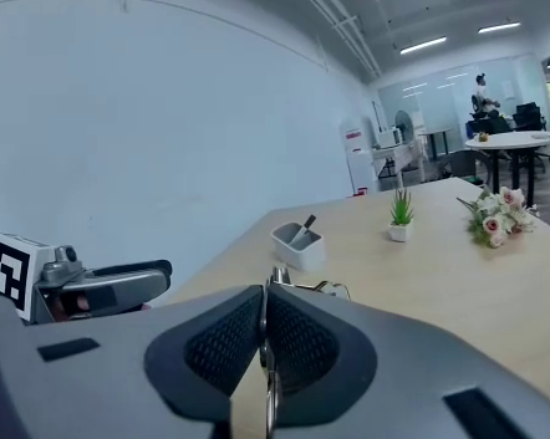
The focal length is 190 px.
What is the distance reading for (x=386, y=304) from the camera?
0.30 m

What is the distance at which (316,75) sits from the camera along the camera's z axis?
6.387 feet

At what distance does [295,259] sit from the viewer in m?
0.47

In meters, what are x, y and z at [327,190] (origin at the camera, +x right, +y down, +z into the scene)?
(0.540, -0.284, 1.864)

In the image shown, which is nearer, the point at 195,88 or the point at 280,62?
the point at 195,88

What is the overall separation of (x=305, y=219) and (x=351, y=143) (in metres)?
2.02

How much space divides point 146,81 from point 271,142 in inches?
33.68

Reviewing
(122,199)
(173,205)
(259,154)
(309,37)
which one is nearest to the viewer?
(122,199)

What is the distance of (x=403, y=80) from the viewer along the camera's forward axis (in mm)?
3472

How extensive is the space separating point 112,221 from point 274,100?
1331 mm

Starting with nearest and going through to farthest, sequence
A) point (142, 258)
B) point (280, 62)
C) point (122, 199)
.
point (122, 199), point (142, 258), point (280, 62)

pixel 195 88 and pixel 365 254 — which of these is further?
pixel 195 88

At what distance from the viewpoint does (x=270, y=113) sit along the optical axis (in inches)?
48.63

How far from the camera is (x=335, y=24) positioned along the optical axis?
5.843ft

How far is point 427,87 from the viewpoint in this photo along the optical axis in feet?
10.64

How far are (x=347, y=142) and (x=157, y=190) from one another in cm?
239.3

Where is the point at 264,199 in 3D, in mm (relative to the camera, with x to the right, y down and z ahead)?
(-66, -123, 1160)

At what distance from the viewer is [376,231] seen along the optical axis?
0.53 meters

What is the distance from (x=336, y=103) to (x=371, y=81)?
10.079ft

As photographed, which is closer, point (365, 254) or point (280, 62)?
point (365, 254)

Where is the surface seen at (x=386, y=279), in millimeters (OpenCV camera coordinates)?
(224, 125, 351)

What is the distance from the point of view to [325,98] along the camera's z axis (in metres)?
2.04

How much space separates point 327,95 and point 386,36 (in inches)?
136.93
